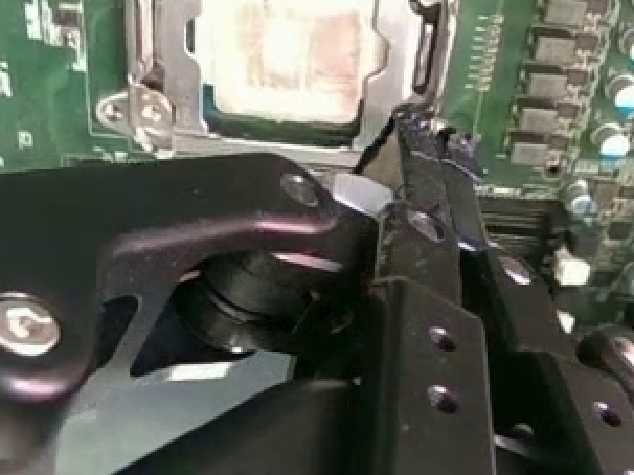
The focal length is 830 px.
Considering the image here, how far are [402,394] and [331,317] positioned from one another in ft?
0.114

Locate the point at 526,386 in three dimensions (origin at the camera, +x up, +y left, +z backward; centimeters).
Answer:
(-1.8, -2.5, -9.9)

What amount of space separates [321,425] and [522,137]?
6.46 inches

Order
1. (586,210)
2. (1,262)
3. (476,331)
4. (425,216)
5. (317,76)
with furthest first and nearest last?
(586,210), (317,76), (425,216), (476,331), (1,262)

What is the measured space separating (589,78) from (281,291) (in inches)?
5.73

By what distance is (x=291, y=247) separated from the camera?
0.106 meters

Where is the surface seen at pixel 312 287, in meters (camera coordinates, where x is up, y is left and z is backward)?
(-0.007, 0.000, -0.111)

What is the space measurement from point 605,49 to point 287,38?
0.084 metres

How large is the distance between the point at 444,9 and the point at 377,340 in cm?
14.0

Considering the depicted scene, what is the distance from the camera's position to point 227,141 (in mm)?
231

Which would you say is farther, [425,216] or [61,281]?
[425,216]

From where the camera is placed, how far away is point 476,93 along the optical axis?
0.736 ft

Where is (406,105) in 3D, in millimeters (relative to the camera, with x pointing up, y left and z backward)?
(36, -24, -223)

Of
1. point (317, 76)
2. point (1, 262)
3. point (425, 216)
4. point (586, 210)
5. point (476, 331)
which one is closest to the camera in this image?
point (1, 262)

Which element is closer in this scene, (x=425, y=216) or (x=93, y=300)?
(x=93, y=300)

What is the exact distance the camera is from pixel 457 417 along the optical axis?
80 mm

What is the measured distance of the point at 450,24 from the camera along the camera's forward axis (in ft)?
0.676

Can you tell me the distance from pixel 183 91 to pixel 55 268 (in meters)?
0.148

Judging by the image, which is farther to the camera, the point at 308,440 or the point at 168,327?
the point at 168,327

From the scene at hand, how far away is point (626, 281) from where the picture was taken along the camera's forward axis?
0.258 meters

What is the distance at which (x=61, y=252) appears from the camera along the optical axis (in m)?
0.080

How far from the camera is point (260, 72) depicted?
8.44 inches

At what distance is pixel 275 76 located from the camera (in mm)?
215
